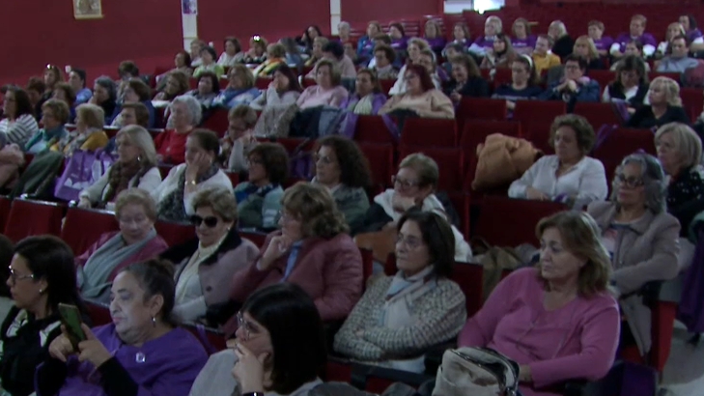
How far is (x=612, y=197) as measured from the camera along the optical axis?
3.58 meters

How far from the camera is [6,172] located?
5441 millimetres

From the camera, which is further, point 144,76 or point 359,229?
point 144,76

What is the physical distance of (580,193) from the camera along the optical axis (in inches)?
162

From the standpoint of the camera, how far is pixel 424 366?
2659 millimetres

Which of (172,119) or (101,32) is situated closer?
(172,119)

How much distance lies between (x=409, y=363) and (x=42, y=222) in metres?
2.49

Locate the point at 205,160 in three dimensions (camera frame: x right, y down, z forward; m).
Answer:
(-0.75, -0.19, 4.43)

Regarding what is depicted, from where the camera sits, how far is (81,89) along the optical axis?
8422mm

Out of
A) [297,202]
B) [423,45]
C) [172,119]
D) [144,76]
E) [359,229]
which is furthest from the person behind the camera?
[144,76]

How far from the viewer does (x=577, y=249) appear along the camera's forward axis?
253cm

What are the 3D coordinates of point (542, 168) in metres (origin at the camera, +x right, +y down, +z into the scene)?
(0.96, -0.15, 4.36)

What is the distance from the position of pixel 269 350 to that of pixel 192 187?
238cm

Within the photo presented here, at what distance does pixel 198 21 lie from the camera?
1246cm

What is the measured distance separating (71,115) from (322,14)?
8368mm

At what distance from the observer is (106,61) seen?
36.1ft

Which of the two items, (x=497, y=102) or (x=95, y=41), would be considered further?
(x=95, y=41)

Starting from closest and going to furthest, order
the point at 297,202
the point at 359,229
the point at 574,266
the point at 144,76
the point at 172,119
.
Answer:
the point at 574,266
the point at 297,202
the point at 359,229
the point at 172,119
the point at 144,76

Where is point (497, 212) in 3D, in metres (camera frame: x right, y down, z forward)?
(0.65, 0.06, 3.83)

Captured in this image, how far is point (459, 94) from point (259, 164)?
9.81ft

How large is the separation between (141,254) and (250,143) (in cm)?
186

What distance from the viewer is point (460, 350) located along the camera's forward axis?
6.69 feet

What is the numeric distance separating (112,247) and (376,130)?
102 inches
